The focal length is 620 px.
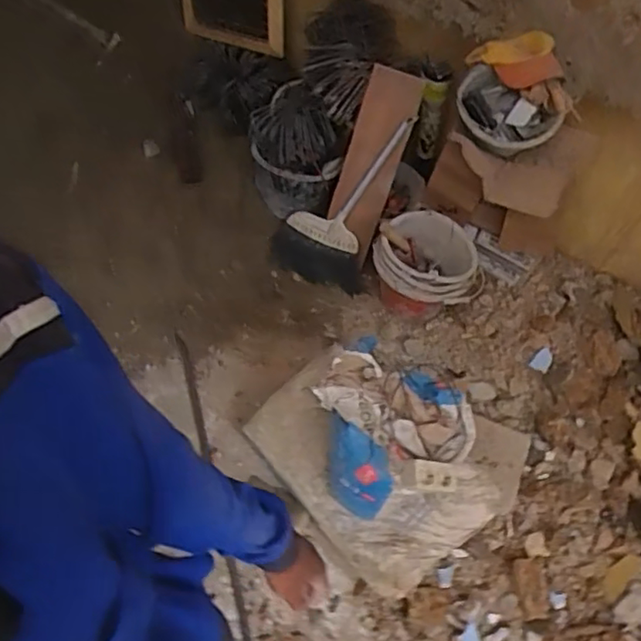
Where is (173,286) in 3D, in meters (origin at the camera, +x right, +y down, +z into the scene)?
(-0.466, -0.109, 1.951)

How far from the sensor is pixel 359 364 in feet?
4.173

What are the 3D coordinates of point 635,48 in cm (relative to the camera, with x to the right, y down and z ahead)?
(77.9, -67.4, 152.5)

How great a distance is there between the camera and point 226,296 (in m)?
1.969

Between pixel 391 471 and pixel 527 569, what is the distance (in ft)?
1.749

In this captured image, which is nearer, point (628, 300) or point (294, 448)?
point (294, 448)

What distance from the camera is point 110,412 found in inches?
12.84

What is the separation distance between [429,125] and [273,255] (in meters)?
0.658

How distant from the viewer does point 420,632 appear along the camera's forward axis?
1.418 m

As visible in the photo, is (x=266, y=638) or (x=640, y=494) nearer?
(x=266, y=638)

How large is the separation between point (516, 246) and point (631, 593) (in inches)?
41.93

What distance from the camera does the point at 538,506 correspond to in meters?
1.572

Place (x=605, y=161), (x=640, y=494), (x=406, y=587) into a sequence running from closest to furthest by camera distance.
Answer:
(x=406, y=587) → (x=640, y=494) → (x=605, y=161)

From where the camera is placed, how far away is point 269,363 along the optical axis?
1.824 meters

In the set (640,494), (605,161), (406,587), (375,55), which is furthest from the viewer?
(375,55)

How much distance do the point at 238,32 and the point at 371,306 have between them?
45.83 inches

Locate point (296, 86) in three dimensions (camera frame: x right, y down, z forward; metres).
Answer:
(-0.082, -0.814, 2.139)

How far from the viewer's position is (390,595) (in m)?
1.390

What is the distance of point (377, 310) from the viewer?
6.496ft

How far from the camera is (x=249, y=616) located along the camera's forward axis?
56.76 inches

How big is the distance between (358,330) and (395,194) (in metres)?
0.463

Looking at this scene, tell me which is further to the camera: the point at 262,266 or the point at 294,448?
the point at 262,266

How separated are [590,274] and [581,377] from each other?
0.413 m
